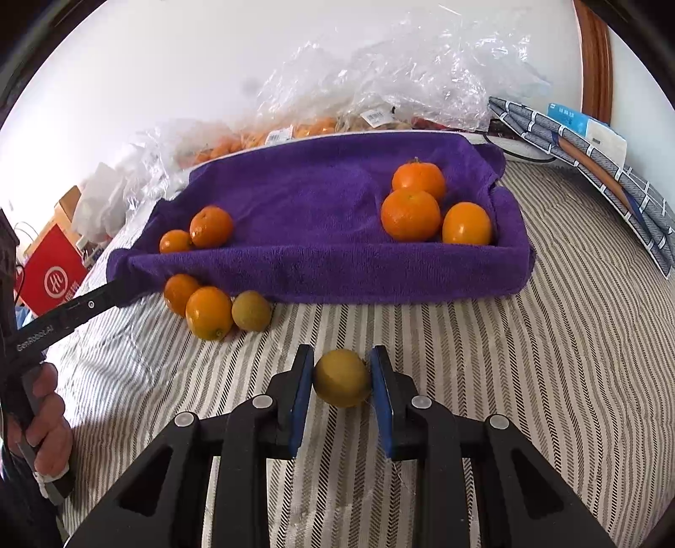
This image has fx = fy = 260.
Camera-to-spot at [264, 377] range, in centimetres? Round it. Digits only.

13

What depth would a depth sensor at the camera report for the spot at [152, 159], in centimetres? Round it. Digits only.

32

the yellowish fruit located at [341, 377] further from lens than the spot at [272, 84]

nope

Compare the depth of the spot at [557, 212] and the spot at [551, 326]; which is closer to the camera?

spot at [551, 326]

